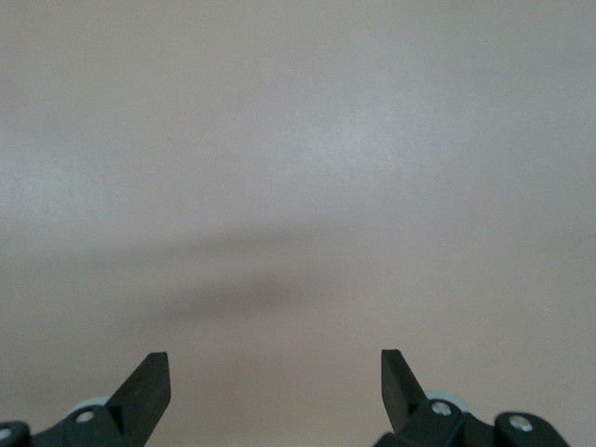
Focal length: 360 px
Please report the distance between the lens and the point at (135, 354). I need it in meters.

The camera is 0.596 m from the point at (135, 354).

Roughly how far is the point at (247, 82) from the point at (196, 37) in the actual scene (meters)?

approx 0.099 m

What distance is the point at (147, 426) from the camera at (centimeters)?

12.5 cm.

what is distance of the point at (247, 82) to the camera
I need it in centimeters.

54.3 cm.

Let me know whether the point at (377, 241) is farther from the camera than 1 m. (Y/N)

N.

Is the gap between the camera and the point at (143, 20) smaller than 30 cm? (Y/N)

N.

